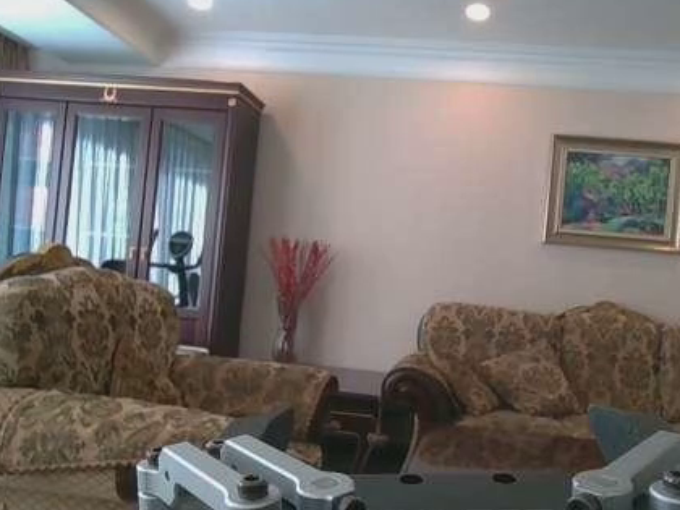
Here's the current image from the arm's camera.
Question: Work out how far point (497, 297) is from the camera's viewpoint. Give it in metres. Answer in JSON.
Answer: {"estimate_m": 3.64}

Question: Find the depth of point (595, 106). Give it in metres. Answer in JSON.
Answer: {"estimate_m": 3.60}

Question: distance from camera to point (373, 253), in metres? Answer in JSON.
Answer: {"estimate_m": 3.81}

Question: Could you tell me how far apart point (373, 253) and point (595, 106) really are, in metres? Answer in JSON.
Answer: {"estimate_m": 1.56}

Question: does the camera sit more than 2 m from point (187, 298)
Answer in JSON.
Answer: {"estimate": true}

Question: Length of the straight line joining point (593, 28) and point (187, 298), in metres? Answer in JSON.
Answer: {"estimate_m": 2.65}

Question: the depth at point (536, 109), in metres? Answer in JSON.
Answer: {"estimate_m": 3.67}

